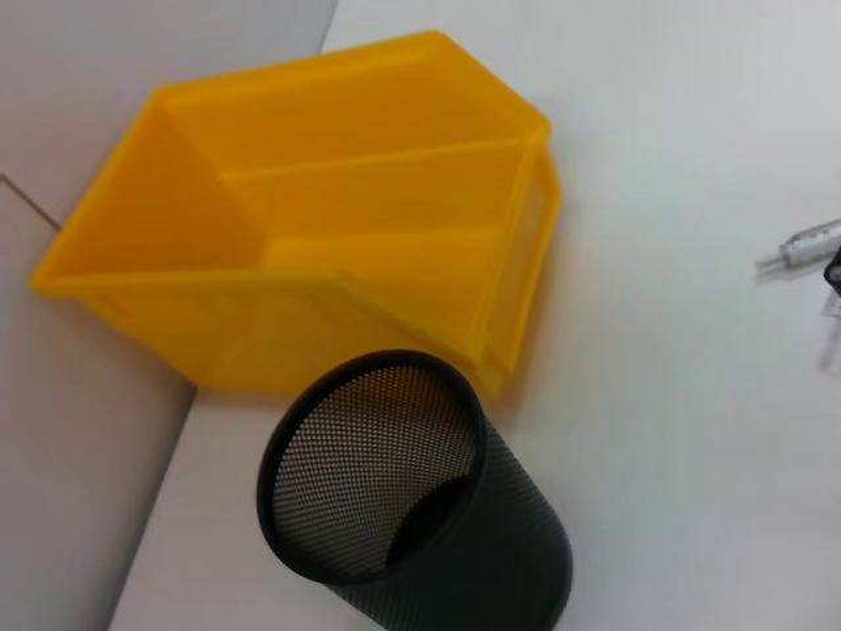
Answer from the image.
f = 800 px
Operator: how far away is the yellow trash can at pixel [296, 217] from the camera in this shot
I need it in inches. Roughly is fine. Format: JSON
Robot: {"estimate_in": 19}
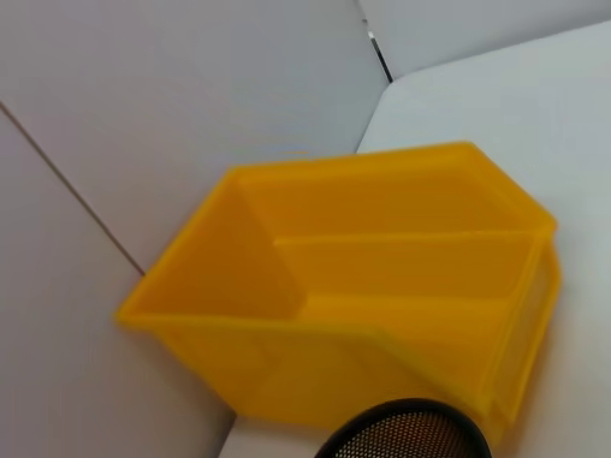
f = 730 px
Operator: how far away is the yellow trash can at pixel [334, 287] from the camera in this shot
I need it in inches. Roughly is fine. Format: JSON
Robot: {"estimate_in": 21}
